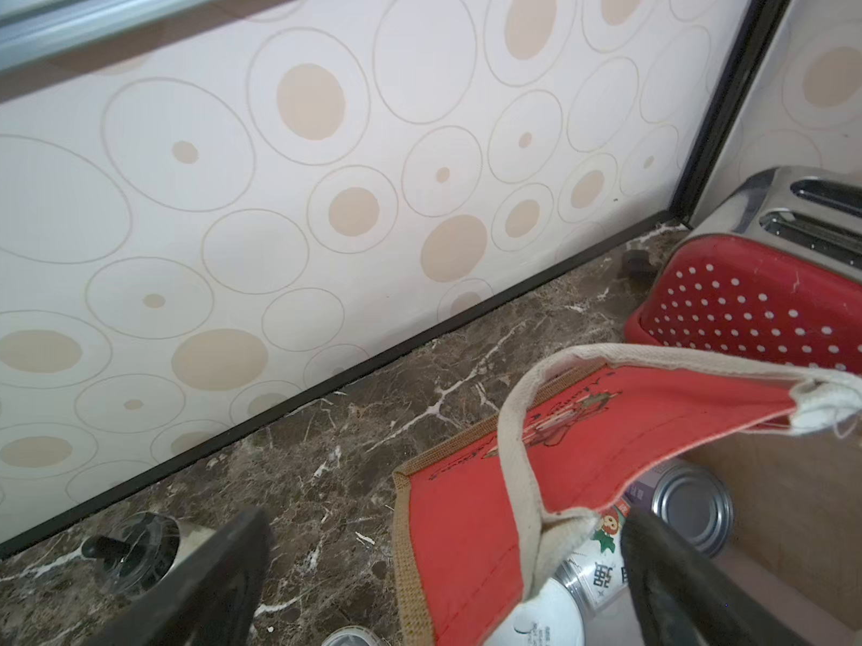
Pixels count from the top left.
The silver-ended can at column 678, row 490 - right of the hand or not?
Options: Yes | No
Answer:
Yes
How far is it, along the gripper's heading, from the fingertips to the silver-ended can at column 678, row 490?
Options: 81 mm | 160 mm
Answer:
160 mm
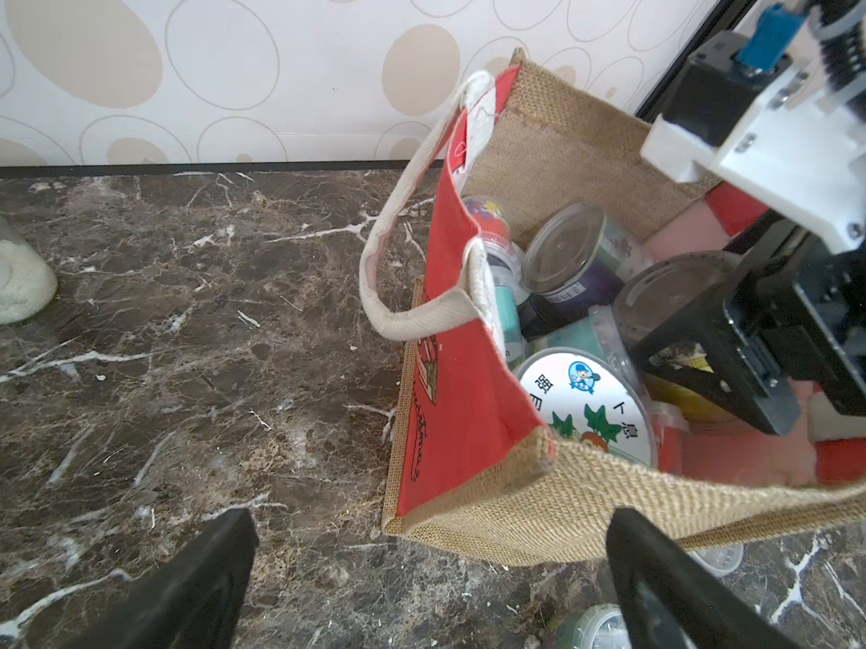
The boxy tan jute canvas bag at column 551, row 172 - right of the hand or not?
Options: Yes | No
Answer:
Yes
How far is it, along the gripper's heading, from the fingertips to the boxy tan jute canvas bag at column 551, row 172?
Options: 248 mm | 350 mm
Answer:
248 mm
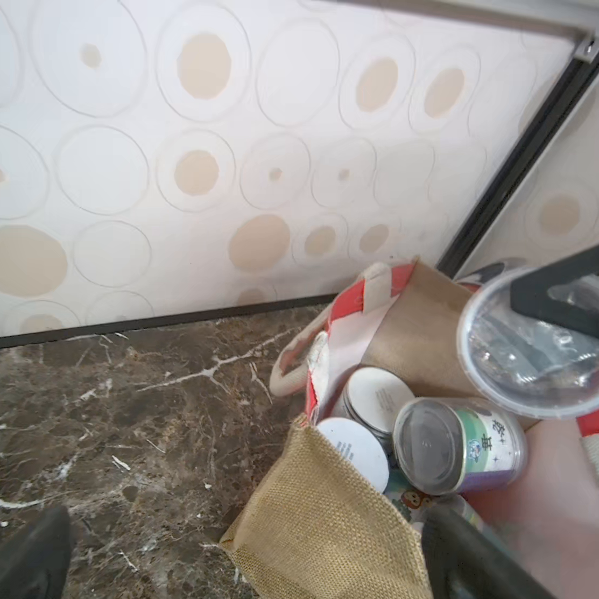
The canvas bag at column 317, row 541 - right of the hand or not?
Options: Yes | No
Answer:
Yes
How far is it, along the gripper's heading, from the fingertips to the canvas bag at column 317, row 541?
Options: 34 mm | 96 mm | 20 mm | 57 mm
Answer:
96 mm
